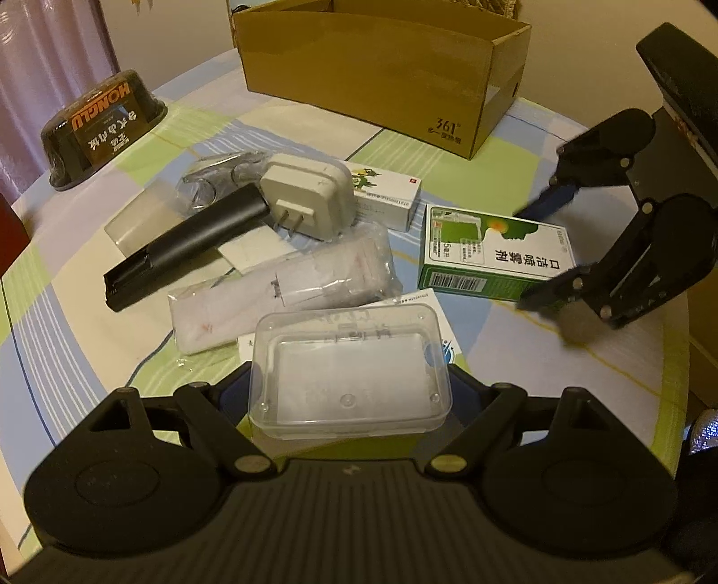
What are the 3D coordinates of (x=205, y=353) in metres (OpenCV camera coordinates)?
(-0.095, 0.043, 0.202)

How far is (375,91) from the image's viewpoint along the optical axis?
12.00 inches

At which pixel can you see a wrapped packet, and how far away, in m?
[287,287], 0.198 m

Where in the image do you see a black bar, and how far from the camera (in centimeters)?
[188,242], 22.6 centimeters

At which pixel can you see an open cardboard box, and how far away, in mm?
(382,67), 277 mm

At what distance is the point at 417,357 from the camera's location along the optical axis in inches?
5.30

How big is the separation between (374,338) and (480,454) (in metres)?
0.083

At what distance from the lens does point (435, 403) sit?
0.121 m

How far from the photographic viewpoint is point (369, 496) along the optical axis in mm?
51

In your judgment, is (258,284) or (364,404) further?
(258,284)

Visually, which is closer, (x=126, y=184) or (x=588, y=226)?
(x=588, y=226)

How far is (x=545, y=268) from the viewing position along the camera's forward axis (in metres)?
0.194

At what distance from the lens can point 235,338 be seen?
0.634 feet

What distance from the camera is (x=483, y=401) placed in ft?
0.330

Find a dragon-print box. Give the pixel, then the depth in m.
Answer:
[385, 197], 0.239 m

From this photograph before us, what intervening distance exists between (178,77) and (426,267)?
0.606m

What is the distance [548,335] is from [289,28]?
0.393 m

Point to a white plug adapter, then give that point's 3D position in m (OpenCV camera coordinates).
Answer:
(305,197), at (-0.030, -0.058, 0.210)

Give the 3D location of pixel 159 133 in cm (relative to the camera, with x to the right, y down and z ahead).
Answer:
(-25.8, -20.6, 36.0)

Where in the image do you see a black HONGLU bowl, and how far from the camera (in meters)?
(98, 130), 0.304 meters

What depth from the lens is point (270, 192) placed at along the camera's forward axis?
0.220 m

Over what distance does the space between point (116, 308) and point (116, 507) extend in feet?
0.748

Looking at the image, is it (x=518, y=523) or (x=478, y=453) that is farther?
(x=478, y=453)
